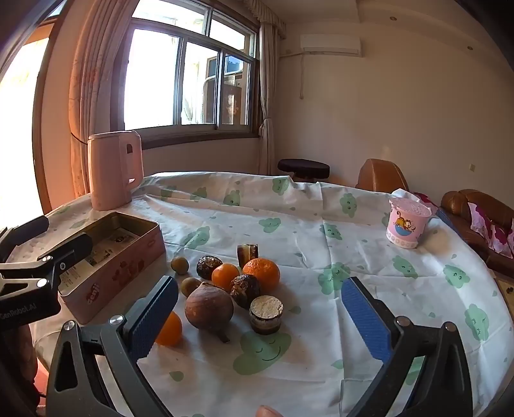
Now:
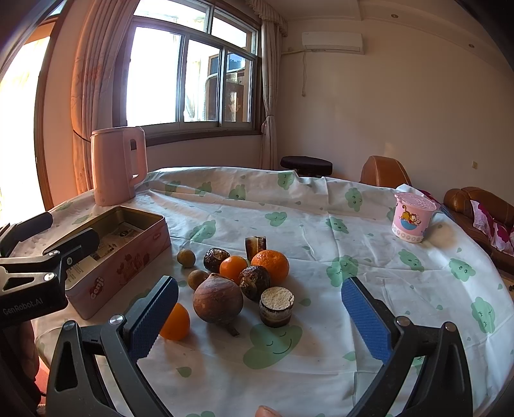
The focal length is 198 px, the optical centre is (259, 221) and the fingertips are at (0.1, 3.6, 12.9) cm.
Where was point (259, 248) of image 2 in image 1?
[251, 256]
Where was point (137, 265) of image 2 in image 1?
[132, 271]
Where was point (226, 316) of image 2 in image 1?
[217, 323]
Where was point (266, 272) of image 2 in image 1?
[256, 280]
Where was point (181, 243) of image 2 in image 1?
[176, 249]
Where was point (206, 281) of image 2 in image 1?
[197, 290]
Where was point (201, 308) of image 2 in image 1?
[192, 315]
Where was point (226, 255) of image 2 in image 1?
[219, 263]
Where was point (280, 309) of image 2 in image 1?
[269, 317]
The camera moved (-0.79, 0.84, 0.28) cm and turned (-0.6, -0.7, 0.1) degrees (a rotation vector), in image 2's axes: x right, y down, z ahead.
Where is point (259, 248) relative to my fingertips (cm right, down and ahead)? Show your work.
Match in image 1: (251, 256)
Lens distortion: small
Without the rotation = (251, 256) rotated by (0.6, 0.7, -0.1) degrees = (253, 254)
Shift in x = 253 − 259 = -6 px, too small to triangulate
Depth ≈ 26.3 cm
Right of the camera = (x − centre x) × depth ÷ focal length = (259 − 259) × 26.3 ÷ 198 = 0.0 cm
Down from the camera = (y − centre y) × depth ÷ focal length = (248 − 221) × 26.3 ÷ 198 = 3.6 cm
From the fingertips = (right, down, depth) − fingertips = (0.0, 3.6, 26.3) − (0.1, 3.6, 12.9) = (-0.1, 0.0, 13.4) cm
Between the fingers? no
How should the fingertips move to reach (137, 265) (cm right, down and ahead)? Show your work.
Match in image 1: (132, 271)
Lens distortion: too large to triangulate
Depth ≈ 23.1 cm
Right of the camera ≈ -16.9 cm
Down from the camera ≈ 6.2 cm
From the fingertips = (right, down, depth) − fingertips = (-16.9, 6.2, 23.1) − (0.1, 3.6, 12.9) = (-17.0, 2.6, 10.2) cm
Between the fingers? no
